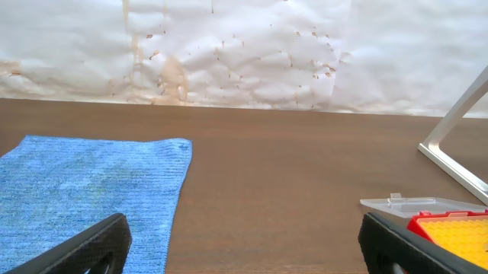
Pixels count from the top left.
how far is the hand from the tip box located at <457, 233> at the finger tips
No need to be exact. 27cm
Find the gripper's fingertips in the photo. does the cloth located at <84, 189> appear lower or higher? Higher
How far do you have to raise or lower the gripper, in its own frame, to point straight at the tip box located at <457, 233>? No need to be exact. Down 12cm
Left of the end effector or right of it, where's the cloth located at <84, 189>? Left
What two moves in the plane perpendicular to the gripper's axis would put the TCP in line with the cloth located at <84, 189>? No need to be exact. Left 23cm, down 14cm
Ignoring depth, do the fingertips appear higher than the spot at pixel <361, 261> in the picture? Yes
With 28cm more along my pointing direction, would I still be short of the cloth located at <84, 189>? No
